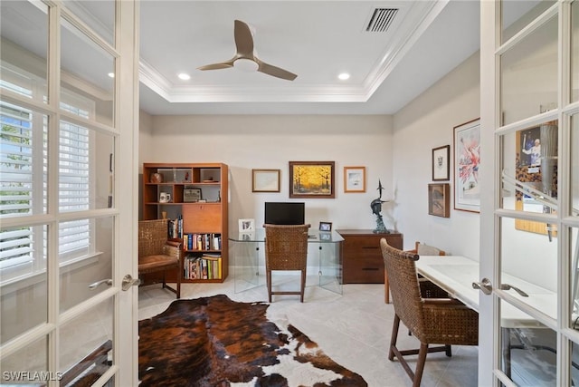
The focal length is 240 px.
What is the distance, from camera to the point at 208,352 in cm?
194

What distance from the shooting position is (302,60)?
256 centimetres

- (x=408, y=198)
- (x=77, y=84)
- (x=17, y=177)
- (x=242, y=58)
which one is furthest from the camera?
(x=408, y=198)

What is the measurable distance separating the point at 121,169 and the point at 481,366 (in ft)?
5.76

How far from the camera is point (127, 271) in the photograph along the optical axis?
39.4 inches

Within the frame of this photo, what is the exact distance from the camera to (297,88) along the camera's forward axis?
3184 millimetres

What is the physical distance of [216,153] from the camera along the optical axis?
3818 millimetres

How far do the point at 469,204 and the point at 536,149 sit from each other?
5.18 feet

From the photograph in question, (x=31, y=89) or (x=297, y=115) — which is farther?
(x=297, y=115)

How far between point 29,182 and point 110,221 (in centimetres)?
30

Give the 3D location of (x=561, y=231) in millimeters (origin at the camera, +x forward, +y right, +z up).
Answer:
(722, 830, -116)

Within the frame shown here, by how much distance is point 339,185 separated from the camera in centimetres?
381

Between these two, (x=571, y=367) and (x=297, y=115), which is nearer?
(x=571, y=367)

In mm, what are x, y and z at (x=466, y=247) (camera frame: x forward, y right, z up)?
(2205, 1650, -506)

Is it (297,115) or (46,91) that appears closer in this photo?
(46,91)

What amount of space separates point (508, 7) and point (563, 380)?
134 centimetres

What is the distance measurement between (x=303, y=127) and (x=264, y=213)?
4.97ft

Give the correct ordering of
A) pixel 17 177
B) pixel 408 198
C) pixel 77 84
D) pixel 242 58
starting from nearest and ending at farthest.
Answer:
1. pixel 17 177
2. pixel 77 84
3. pixel 242 58
4. pixel 408 198

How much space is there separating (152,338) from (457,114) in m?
3.54

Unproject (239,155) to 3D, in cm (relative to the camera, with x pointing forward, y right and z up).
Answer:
(382, -81, 61)

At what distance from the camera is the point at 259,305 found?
275 centimetres

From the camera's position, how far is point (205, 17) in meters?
1.92

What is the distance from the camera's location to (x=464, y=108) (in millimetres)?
2215
